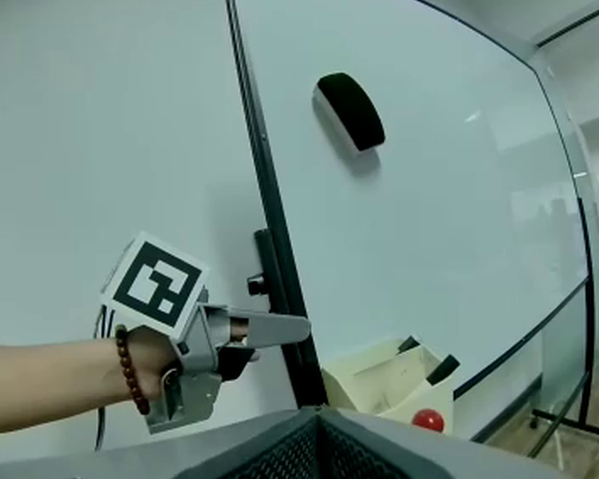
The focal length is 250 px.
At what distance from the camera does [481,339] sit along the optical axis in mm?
380

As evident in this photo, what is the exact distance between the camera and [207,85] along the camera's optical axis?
2.412 ft

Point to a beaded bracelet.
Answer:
(129, 373)

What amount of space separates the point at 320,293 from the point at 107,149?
2.341ft

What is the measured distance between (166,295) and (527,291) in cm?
68.6

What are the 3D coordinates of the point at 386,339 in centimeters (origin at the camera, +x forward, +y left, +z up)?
(31.4, -11.8, -13.3)

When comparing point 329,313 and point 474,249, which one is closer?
point 329,313

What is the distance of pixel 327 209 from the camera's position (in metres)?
0.319

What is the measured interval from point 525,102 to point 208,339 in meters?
1.052

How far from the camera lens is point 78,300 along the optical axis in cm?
54.2

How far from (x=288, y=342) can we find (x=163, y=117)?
0.735 metres

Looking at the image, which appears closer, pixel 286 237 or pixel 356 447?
pixel 356 447

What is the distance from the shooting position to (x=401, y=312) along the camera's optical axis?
0.330 meters

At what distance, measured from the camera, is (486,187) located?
44.6 centimetres

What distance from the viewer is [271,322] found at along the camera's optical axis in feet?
0.793

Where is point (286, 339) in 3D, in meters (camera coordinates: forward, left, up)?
(0.249, 0.014, -0.102)

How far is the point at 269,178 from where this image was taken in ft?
0.995
